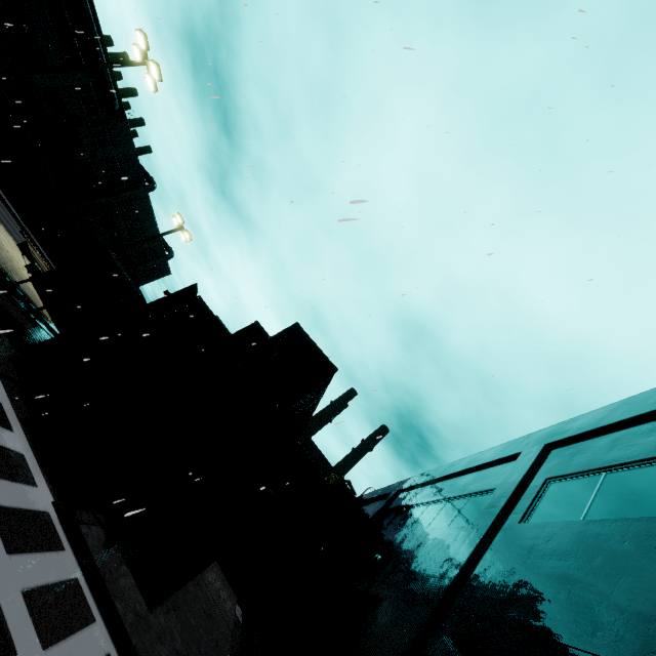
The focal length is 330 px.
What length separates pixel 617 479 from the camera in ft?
21.1

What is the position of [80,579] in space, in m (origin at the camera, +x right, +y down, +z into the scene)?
(-4.71, 4.79, 6.24)

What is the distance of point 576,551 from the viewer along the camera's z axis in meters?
5.47

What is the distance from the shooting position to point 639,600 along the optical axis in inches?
161

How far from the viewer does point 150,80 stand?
17.0 metres

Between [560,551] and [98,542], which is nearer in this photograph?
[560,551]

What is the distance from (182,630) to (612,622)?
10.0 m

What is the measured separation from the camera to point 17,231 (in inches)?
1230

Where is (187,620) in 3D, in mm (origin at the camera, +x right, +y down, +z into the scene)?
(-4200, 8720, 9773)

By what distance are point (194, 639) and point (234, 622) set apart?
34.5 ft

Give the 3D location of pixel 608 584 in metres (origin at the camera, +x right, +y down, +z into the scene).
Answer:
(3.90, 3.57, 4.57)

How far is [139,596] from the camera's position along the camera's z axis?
761 centimetres

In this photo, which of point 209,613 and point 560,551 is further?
point 209,613

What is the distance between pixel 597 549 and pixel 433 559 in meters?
4.93

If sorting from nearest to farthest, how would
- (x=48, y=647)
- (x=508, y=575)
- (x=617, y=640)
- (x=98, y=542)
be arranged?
1. (x=617, y=640)
2. (x=48, y=647)
3. (x=508, y=575)
4. (x=98, y=542)

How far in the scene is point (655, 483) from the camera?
5633mm

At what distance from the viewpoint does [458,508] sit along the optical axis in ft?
35.8

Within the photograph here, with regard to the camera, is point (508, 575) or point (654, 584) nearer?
point (654, 584)

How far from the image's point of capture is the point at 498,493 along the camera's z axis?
881 cm

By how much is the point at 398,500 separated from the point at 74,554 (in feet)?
47.7

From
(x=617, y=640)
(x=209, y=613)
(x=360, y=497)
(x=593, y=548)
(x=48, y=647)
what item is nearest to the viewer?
(x=617, y=640)

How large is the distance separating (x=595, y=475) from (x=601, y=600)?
10.7ft

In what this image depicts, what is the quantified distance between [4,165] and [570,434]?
5278cm
